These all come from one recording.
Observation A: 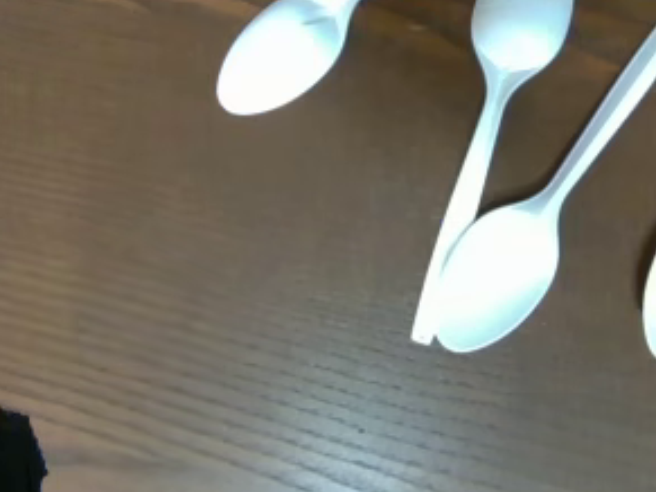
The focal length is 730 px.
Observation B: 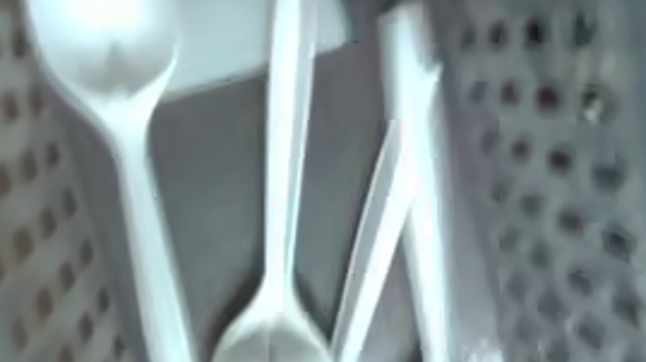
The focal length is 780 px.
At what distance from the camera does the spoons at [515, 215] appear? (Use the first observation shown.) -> Approximately 27.5 cm.
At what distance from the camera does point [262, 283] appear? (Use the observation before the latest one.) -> Approximately 30.1 cm.
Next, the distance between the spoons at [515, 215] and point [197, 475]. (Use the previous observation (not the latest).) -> Approximately 16.5 cm.
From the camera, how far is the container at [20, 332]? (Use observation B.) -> Approximately 13.9 cm.
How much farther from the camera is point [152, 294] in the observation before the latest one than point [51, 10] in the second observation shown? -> 12.7 cm.
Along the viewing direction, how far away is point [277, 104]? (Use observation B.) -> Approximately 21.3 cm.
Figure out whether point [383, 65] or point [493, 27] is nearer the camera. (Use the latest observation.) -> Point [493, 27].
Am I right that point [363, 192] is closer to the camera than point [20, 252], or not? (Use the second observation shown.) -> No.
